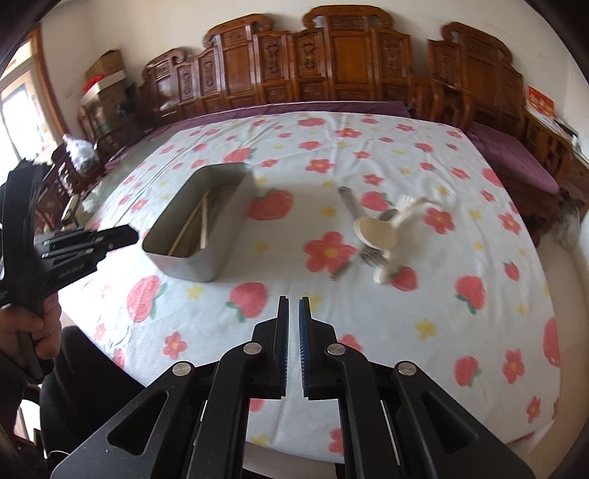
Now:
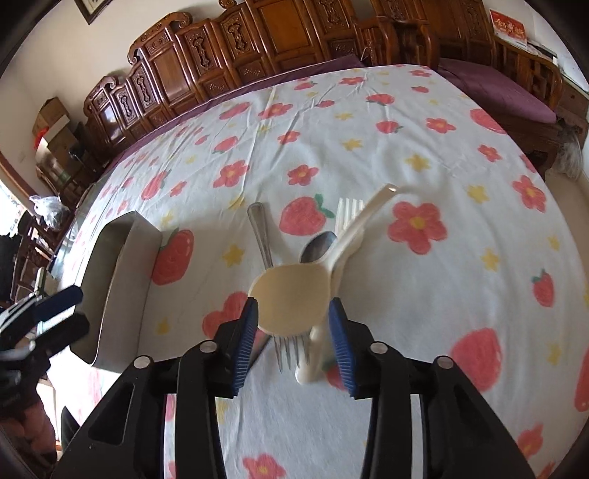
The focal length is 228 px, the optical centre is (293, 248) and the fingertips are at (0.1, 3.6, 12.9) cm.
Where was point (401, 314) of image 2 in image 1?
[430, 258]
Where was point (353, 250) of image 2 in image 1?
[406, 222]
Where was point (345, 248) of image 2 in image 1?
[403, 219]
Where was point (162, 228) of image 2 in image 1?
[257, 185]
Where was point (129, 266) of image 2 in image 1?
[241, 198]
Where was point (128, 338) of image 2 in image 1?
[222, 251]
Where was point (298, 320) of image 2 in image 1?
[381, 244]
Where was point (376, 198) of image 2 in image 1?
[419, 201]
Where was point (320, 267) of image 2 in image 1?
[389, 224]
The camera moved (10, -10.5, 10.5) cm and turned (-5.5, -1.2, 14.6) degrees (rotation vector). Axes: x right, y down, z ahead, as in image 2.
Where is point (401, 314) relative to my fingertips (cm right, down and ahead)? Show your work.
Same point in image 1: (430, 258)
Lens distortion: too large to triangulate
Depth by eye ≈ 14.6 cm
Right of the camera ≈ 7.8 cm
Down from the camera ≈ 4.7 cm
Offset = (right, down, depth) - fingertips = (7.8, 4.7, 14.6) - (0.1, 3.6, 12.9) = (7.7, 1.1, 1.7) cm
Between the fingers? no
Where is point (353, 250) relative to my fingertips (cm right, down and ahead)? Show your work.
Same point in image 1: (406, 222)
Lens distortion: too large to triangulate
Depth by eye ≈ 18.1 cm
Right of the camera ≈ 5.0 cm
Down from the camera ≈ 0.1 cm
Offset = (right, down, depth) - fingertips = (5.0, 0.1, 18.1) - (0.1, 3.6, 12.9) = (4.9, -3.5, 5.2) cm
Between the fingers? no
